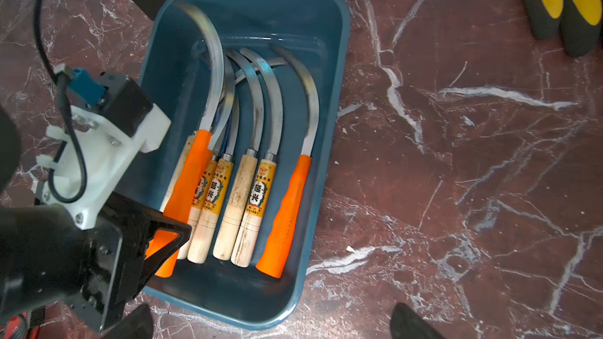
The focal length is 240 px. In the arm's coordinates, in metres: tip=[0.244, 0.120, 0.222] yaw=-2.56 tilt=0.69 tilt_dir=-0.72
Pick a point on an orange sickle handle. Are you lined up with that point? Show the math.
Orange sickle handle: at (279, 242)
Spot straight below the gripper: (303, 267)
Offset right in the image ≈ -0.033 m
Offset up in the image ≈ 0.019 m
Image right, in the arm's axes = (cos(yaw), sin(yaw)) = (cos(-2.56), sin(-2.56)) = (-0.836, -0.549)
Image up, in the arm's axes = (-sin(yaw), cos(yaw)) = (0.549, -0.836)
Move = offset right · image right + offset up · image up = -0.033 · (-0.836, -0.549) + 0.019 · (0.549, -0.836) = (0.038, 0.002) m
New position = tip + move = (0.244, 0.120) + (0.038, 0.002) = (0.282, 0.122) m
Length of the move = √(0.038² + 0.002²) = 0.038 m
Lined up (within 0.02 m)? 0.038 ≥ 0.02, so no
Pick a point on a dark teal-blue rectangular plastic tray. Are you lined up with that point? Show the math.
Dark teal-blue rectangular plastic tray: at (293, 15)
Spot straight below the gripper: (303, 267)
Offset right in the image ≈ -0.007 m
Offset up in the image ≈ 0.284 m
Image right, in the arm's axes = (cos(yaw), sin(yaw)) = (cos(-2.56), sin(-2.56)) = (-0.836, -0.549)
Image up, in the arm's axes = (-sin(yaw), cos(yaw)) = (0.549, -0.836)
Move = offset right · image right + offset up · image up = -0.007 · (-0.836, -0.549) + 0.284 · (0.549, -0.836) = (0.162, -0.234) m
New position = tip + move = (0.244, 0.120) + (0.162, -0.234) = (0.406, -0.114) m
Length of the move = √(0.162² + (-0.234)²) = 0.285 m
Lined up (within 0.02 m)? 0.285 ≥ 0.02, so no
